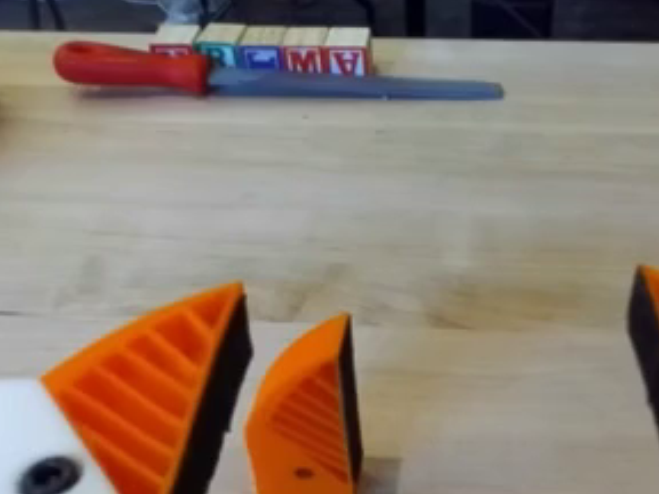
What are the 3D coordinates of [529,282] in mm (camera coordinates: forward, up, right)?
(421, -18, 103)

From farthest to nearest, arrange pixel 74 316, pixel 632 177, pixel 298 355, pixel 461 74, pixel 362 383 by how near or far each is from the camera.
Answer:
pixel 461 74 → pixel 632 177 → pixel 74 316 → pixel 362 383 → pixel 298 355

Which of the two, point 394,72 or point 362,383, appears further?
point 394,72

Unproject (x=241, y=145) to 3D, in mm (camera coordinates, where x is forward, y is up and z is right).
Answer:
(544, 65, -55)

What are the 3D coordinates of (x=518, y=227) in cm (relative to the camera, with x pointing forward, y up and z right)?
(45.7, 1.1, 10.5)

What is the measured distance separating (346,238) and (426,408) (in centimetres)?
12.6

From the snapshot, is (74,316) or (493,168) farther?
(493,168)

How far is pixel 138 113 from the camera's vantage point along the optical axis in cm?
58.4

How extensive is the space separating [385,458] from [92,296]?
0.183 m

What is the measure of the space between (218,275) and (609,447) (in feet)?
0.703

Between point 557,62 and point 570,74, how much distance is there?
0.070ft

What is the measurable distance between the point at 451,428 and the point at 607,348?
3.46 inches

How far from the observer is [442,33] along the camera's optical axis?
2.624 m

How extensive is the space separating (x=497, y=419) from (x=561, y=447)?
0.030 m

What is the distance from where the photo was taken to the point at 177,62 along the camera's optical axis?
58.6 centimetres

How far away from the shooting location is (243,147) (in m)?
0.541

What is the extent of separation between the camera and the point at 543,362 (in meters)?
0.379

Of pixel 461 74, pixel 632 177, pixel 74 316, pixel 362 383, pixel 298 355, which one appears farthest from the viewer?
pixel 461 74

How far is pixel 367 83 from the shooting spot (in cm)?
58.0

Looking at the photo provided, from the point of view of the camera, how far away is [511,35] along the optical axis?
153.5 centimetres

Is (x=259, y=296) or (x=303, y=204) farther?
(x=303, y=204)

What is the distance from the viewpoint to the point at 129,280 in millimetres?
449

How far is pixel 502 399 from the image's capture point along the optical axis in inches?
14.35
